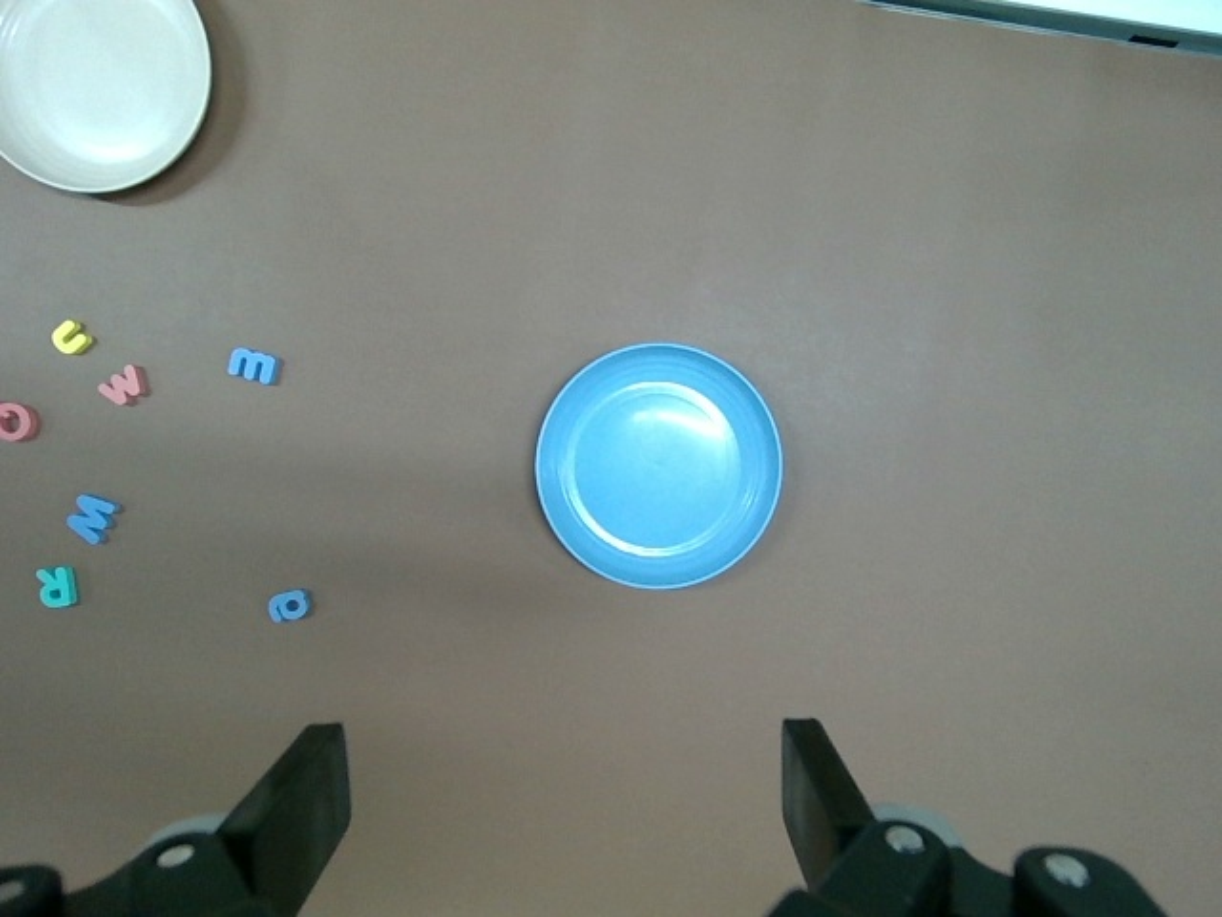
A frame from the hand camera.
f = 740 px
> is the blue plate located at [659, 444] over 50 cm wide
nope
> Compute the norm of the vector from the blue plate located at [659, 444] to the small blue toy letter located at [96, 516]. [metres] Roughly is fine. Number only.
0.48
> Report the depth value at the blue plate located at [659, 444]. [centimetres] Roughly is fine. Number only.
61
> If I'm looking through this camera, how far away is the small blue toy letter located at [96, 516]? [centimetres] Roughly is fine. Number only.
62
